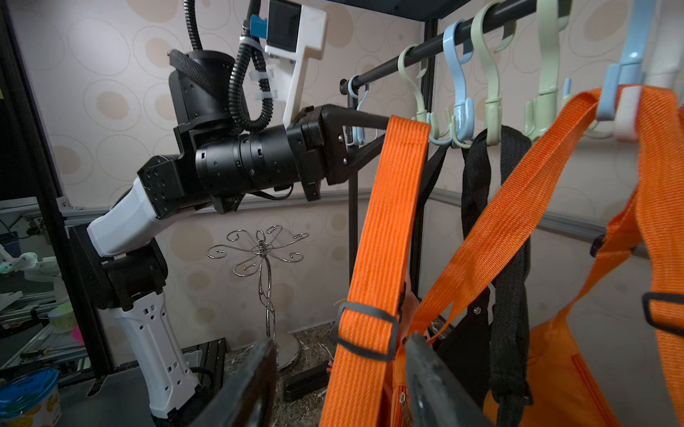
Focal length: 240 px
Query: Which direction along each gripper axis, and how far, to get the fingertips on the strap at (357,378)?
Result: 0.4 in to the right; 3.2 in down; 1.4 in forward
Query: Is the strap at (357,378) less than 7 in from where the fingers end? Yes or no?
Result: Yes
